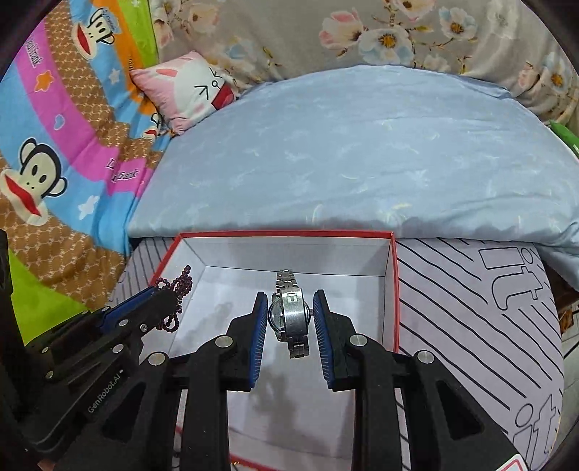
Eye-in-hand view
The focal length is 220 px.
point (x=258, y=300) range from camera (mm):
112
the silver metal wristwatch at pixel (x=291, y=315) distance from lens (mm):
107
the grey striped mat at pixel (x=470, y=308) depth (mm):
159
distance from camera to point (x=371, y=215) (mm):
222
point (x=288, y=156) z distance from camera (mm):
341
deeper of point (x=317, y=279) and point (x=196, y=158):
point (x=196, y=158)
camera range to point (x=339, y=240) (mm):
191
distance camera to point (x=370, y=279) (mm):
216
